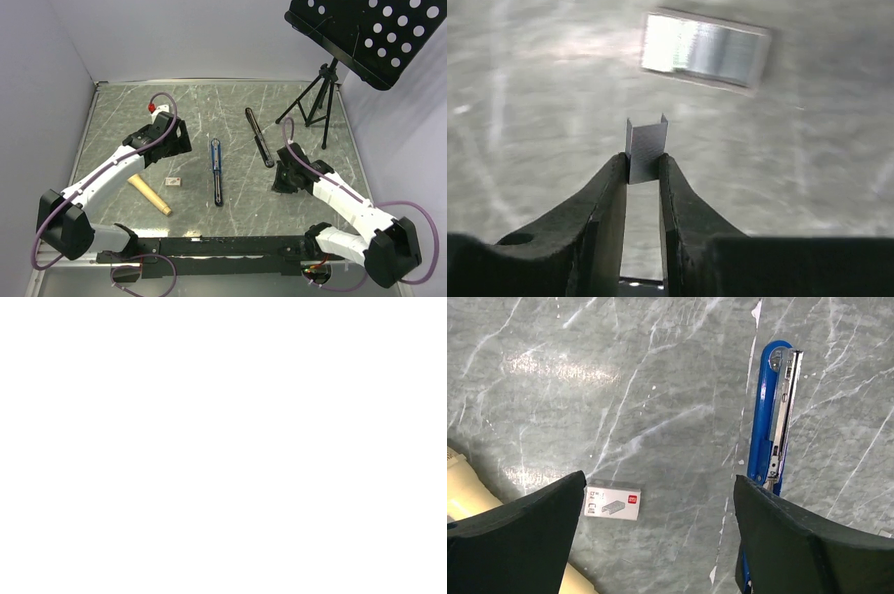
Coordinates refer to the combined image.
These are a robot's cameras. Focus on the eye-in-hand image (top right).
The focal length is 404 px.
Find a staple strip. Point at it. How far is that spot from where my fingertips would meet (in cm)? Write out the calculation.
Where the fingertips would meet: at (641, 162), depth ≈ 14.9 cm
Staple strip: at (649, 138), depth ≈ 14.4 cm
Ahead = object depth - fingertip depth = 14.4 - 14.9 = -0.5 cm
Right of the fingertips ≈ 0.3 cm
Down from the fingertips ≈ -0.9 cm
Distance = √(ahead² + right² + down²) = √((-0.5)² + 0.3² + (-0.9)²) = 1.1 cm
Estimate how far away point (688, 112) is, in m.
0.213
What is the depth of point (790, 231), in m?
0.231
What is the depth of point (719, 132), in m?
0.214
